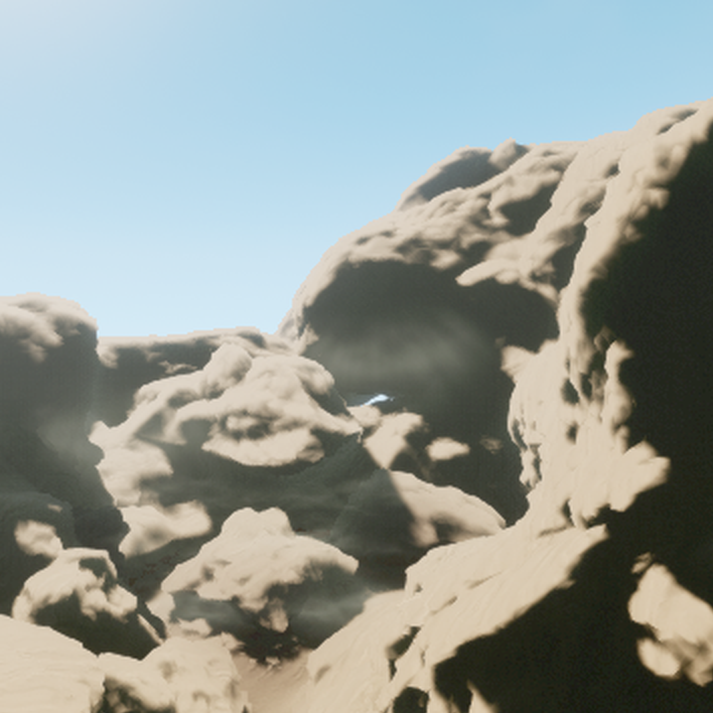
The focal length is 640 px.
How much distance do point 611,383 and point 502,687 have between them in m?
15.9

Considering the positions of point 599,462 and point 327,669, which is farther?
point 327,669

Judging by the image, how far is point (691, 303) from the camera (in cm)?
3502

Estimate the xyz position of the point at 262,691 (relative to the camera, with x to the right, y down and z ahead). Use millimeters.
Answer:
(-8338, 27241, 57228)

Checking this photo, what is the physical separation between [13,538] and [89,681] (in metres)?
19.6

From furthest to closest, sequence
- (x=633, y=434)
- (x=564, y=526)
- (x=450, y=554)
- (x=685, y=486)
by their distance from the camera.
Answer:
(x=450, y=554)
(x=564, y=526)
(x=633, y=434)
(x=685, y=486)

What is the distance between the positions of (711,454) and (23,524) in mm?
52733

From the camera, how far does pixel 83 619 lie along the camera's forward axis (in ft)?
162

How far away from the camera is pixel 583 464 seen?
1559 inches

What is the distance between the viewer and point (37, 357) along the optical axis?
72338 mm

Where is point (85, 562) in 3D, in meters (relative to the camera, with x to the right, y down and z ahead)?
(-23.10, 17.06, 54.42)

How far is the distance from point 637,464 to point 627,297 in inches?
330

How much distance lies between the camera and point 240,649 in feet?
203

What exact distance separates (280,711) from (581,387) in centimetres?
3514

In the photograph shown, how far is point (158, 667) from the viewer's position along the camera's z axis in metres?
48.9

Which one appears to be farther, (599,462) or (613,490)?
(599,462)

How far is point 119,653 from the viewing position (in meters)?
53.3

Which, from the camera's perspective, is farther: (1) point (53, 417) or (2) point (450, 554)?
(1) point (53, 417)

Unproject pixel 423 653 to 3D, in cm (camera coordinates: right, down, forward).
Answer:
(338, 1652, 4044)

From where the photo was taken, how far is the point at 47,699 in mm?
36516

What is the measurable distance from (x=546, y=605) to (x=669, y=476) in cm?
858

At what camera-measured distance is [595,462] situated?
3840cm

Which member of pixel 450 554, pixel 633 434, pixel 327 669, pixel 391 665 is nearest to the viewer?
pixel 633 434
